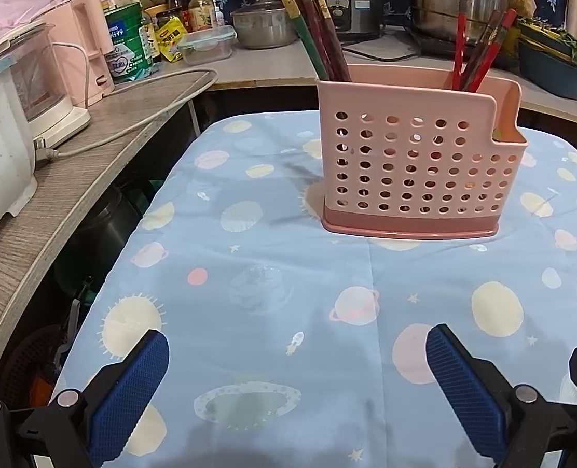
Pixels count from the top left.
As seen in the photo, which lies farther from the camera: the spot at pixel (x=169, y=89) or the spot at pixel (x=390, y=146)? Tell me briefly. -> The spot at pixel (x=169, y=89).
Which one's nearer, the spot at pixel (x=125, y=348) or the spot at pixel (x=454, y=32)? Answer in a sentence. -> That's the spot at pixel (x=125, y=348).
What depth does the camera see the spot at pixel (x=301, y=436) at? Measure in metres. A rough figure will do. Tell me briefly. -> 0.18 m or so.
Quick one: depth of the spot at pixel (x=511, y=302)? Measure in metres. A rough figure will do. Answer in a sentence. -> It's about 0.22 m away.
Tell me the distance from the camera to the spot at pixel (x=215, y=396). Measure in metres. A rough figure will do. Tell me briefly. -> Estimated at 0.20 m.
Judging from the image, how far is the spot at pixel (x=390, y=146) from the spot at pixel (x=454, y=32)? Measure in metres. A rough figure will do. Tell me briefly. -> ~0.63 m
